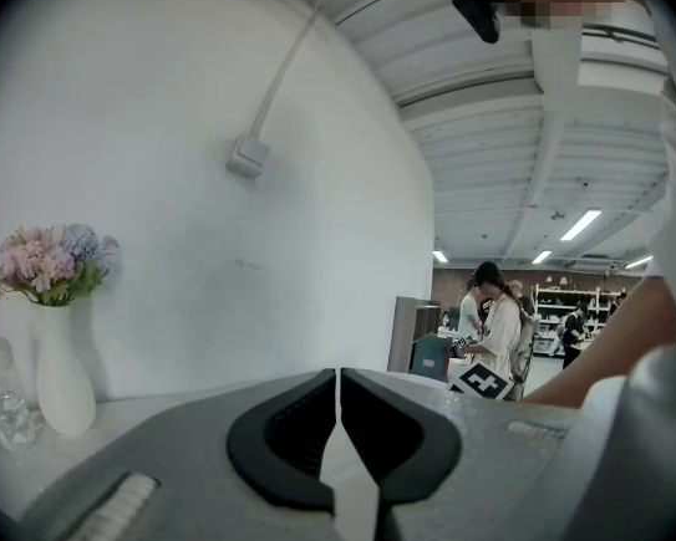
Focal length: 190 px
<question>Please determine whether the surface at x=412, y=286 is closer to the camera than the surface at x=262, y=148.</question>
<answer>No.</answer>
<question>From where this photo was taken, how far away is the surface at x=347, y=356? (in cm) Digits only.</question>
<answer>76.8</answer>
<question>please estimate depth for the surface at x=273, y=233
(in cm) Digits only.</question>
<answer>50.1</answer>
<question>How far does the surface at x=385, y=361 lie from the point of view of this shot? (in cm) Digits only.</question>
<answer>106.3</answer>
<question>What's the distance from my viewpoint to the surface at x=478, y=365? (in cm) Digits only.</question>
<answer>20.8</answer>
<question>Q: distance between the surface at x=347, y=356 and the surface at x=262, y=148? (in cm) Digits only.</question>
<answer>80.3</answer>
